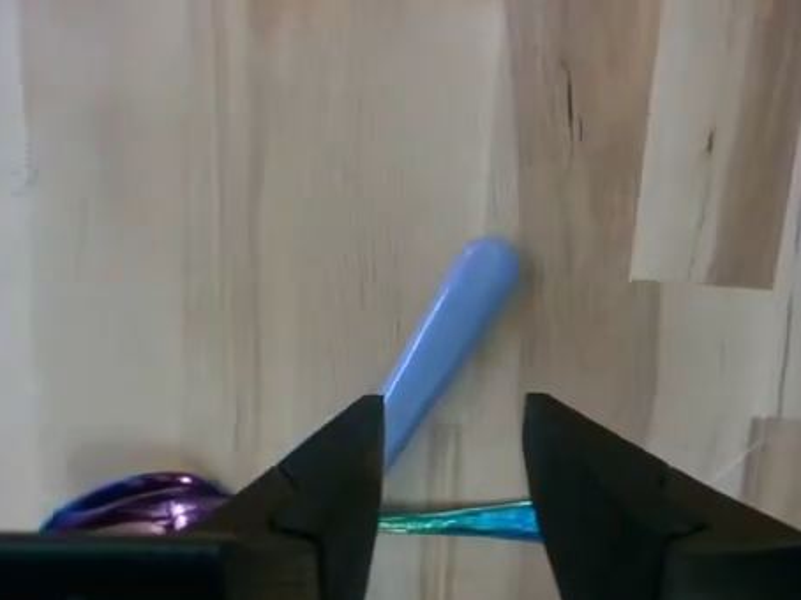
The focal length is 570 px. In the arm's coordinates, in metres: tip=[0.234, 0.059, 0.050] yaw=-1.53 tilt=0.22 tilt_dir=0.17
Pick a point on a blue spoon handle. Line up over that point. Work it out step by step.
Blue spoon handle: at (443, 332)
Going straight down, the gripper lands at: (450, 359)
Gap right in the image ≈ -0.002 m
Gap up in the image ≈ 0.008 m
Image right, in the arm's axes = (cos(yaw), sin(yaw)) = (cos(-1.53), sin(-1.53)) = (0.041, -0.999)
Image up, in the arm's axes = (-sin(yaw), cos(yaw)) = (0.999, 0.041)
Move = gap right × image right + gap up × image up = -0.002 × (0.041, -0.999) + 0.008 × (0.999, 0.041) = (0.008, 0.002) m
Target = tip + move = (0.234, 0.059) + (0.008, 0.002) = (0.242, 0.061) m
Length of the move = √(0.008² + 0.002²) = 0.008 m
Lined up before moving (within 0.02 m)? 0.008 < 0.02, so yes
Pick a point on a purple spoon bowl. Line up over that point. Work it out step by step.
Purple spoon bowl: at (131, 503)
Going straight down, the gripper lands at: (450, 359)
Gap right in the image ≈ -0.098 m
Gap up in the image ≈ -0.044 m
Image right, in the arm's axes = (cos(yaw), sin(yaw)) = (cos(-1.53), sin(-1.53)) = (0.041, -0.999)
Image up, in the arm's axes = (-sin(yaw), cos(yaw)) = (0.999, 0.041)
Move = gap right × image right + gap up × image up = -0.098 × (0.041, -0.999) + (-0.044) × (0.999, 0.041) = (-0.048, 0.096) m
Target = tip + move = (0.234, 0.059) + (-0.048, 0.096) = (0.186, 0.155) m
Length of the move = √((-0.048)² + 0.096²) = 0.107 m
Lined up before moving (within 0.02 m)? 0.107 ≥ 0.02, so no
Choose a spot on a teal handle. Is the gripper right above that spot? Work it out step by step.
Teal handle: at (457, 517)
Going straight down, the gripper lands at: (450, 359)
Gap right in the image ≈ 0.003 m
Gap up in the image ≈ -0.052 m
Image right, in the arm's axes = (cos(yaw), sin(yaw)) = (cos(-1.53), sin(-1.53)) = (0.041, -0.999)
Image up, in the arm's axes = (-sin(yaw), cos(yaw)) = (0.999, 0.041)
Move = gap right × image right + gap up × image up = 0.003 × (0.041, -0.999) + (-0.052) × (0.999, 0.041) = (-0.052, -0.005) m
Target = tip + move = (0.234, 0.059) + (-0.052, -0.005) = (0.182, 0.054) m
Length of the move = √((-0.052)² + (-0.005)²) = 0.052 m
Lined up (within 0.02 m)? 0.052 ≥ 0.02, so no
